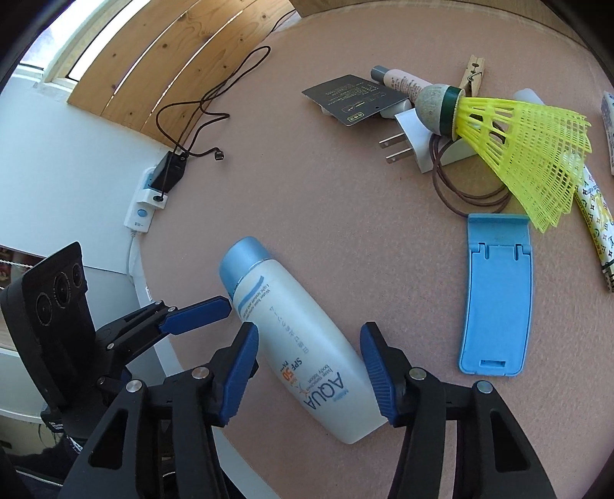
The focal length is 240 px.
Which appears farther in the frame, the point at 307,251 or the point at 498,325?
the point at 307,251

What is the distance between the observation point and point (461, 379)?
89 millimetres

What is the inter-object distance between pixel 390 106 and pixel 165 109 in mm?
398

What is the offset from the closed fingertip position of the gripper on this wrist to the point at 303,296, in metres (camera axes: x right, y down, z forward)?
(-0.004, -0.019, 0.003)

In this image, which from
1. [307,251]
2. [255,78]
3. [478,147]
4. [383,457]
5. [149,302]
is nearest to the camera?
[478,147]

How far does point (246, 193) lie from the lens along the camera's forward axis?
0.675 feet

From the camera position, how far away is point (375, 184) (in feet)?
0.443

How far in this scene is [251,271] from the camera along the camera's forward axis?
0.143m

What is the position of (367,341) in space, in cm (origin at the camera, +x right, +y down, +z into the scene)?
(2.8, 3.6, 10.7)

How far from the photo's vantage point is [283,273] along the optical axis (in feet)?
0.465

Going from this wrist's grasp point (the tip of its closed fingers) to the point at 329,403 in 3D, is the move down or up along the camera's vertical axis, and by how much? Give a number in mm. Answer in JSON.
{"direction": "down", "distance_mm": 32}

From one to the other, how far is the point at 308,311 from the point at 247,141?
202 mm

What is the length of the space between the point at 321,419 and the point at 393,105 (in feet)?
0.620

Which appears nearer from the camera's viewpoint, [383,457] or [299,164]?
[383,457]

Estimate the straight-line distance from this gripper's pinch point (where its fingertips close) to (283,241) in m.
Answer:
0.070

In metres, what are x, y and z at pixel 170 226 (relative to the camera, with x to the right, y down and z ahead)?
(-0.205, -0.059, 0.305)

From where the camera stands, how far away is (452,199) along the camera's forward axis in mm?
107

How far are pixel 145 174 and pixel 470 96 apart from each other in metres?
0.468

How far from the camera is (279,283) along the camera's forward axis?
135 millimetres

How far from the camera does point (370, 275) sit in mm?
128

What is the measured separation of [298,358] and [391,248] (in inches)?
3.00

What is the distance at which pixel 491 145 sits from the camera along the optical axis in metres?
0.064

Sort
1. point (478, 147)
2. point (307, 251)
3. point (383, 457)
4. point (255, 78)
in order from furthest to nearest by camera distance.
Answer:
point (255, 78), point (307, 251), point (383, 457), point (478, 147)

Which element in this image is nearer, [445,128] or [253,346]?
[445,128]

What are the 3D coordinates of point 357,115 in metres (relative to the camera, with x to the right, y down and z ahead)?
(0.031, -0.095, 0.125)

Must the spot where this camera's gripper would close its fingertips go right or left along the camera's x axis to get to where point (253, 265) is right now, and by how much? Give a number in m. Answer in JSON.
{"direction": "left", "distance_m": 0.035}

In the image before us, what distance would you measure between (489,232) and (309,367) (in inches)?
4.47
